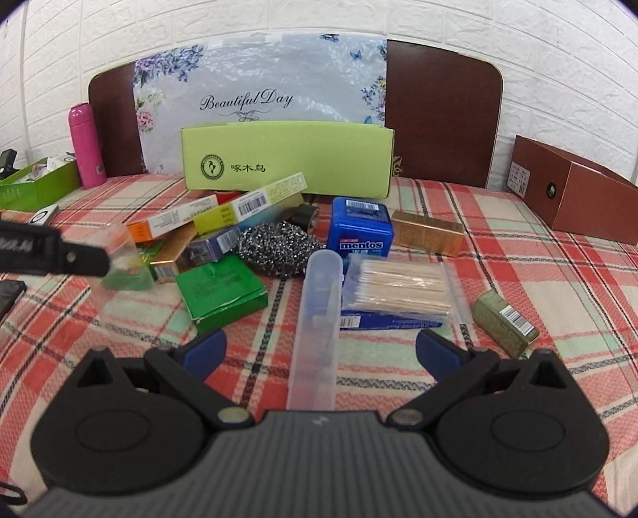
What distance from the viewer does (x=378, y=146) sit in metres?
0.328

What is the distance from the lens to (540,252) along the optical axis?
305 mm

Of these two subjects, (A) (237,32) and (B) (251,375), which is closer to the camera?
(B) (251,375)

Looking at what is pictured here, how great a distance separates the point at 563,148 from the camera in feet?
1.414

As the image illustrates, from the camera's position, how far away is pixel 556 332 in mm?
203

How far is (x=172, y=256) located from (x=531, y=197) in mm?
523

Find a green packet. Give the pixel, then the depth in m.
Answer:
(219,291), 0.219 m

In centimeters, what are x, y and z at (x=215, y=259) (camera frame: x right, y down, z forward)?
(-9.1, 0.2, 24.7)

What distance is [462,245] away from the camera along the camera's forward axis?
1.033ft

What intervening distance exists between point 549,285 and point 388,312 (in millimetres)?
211

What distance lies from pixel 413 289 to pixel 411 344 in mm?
41

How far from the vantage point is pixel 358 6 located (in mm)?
360

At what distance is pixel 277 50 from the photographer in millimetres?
400

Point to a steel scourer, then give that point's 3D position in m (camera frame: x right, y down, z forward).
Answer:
(279,249), at (-0.033, -0.007, 0.244)

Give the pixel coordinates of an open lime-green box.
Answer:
[285, 159]

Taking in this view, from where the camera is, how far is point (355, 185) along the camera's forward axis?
0.356 m

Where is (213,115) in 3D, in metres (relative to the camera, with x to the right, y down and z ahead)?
(-0.194, -0.258, 0.470)

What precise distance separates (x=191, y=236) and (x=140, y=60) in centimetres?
46.1

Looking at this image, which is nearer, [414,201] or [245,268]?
[245,268]

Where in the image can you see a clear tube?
[319, 319]

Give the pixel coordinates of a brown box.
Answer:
[574,195]

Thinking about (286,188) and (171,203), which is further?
(171,203)
